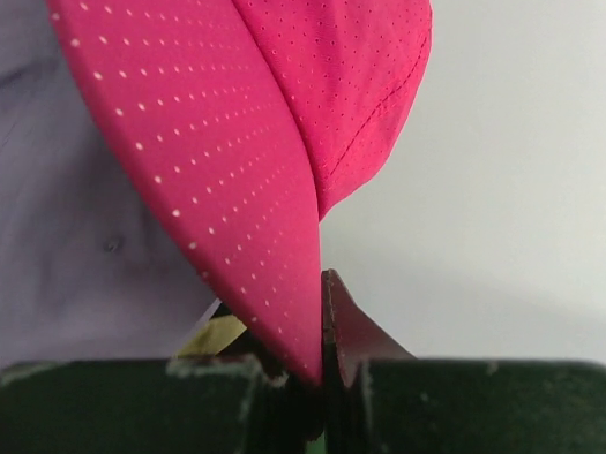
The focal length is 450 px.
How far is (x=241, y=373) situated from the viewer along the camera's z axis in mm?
37

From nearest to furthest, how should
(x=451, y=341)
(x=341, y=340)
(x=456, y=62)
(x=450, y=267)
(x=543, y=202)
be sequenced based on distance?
(x=341, y=340), (x=456, y=62), (x=543, y=202), (x=450, y=267), (x=451, y=341)

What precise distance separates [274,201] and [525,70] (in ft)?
1.63

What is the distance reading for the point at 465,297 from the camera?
2.156 ft

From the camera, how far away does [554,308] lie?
0.62 metres

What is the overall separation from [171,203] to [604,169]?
0.58 metres

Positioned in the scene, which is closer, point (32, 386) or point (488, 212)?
point (32, 386)

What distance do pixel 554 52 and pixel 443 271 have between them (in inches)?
12.50

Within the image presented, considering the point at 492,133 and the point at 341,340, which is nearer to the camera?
the point at 341,340

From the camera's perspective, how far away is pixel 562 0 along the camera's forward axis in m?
0.44

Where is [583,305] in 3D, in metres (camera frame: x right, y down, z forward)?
(0.382, 0.108, 0.598)

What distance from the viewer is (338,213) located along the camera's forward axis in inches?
26.01

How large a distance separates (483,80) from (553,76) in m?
0.07

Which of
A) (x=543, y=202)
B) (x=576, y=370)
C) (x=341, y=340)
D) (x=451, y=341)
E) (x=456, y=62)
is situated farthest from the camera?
(x=451, y=341)

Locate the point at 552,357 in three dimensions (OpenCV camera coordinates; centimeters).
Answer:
(37.0, 19.4, 65.5)

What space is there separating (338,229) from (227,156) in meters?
0.60

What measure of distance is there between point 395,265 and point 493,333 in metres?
0.18

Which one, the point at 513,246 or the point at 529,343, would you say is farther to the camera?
the point at 529,343

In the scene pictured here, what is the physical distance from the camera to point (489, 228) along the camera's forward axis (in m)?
0.59

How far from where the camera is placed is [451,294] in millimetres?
662

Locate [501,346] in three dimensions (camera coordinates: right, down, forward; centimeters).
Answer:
(30.2, 18.2, 67.7)

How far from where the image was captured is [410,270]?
2.185 feet

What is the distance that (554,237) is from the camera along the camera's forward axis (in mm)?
566
